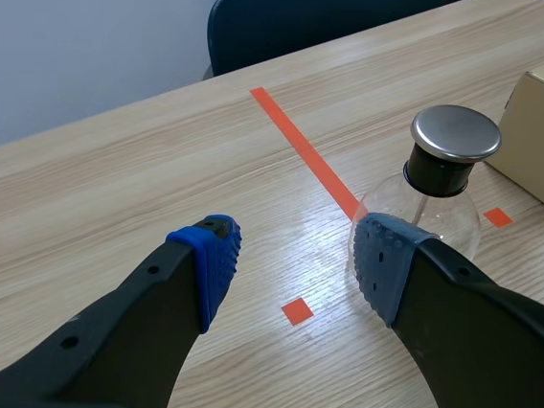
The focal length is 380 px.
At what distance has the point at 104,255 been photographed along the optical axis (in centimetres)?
36.0

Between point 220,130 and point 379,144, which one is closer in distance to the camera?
point 379,144

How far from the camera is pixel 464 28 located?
0.60 m

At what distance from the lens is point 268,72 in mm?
554

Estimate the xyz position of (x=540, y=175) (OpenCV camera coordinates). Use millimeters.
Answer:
(254, -27, 357)

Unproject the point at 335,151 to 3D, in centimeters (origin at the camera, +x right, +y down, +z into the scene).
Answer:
(7.3, -6.0, 43.5)

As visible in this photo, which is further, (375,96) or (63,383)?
(375,96)

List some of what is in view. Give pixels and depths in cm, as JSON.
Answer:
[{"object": "flask", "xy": [426, 205], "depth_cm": 24.4}]

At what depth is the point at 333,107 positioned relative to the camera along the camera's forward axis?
0.49 metres

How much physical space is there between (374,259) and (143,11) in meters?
1.19

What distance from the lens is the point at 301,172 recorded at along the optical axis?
0.42m

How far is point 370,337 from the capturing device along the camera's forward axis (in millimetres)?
294

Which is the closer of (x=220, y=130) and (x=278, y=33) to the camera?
(x=220, y=130)

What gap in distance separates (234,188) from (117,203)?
127 mm

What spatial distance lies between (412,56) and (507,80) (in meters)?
0.13

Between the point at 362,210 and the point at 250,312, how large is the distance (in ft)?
0.41

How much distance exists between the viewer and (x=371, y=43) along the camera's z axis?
1.930ft

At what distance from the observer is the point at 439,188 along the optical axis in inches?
9.15
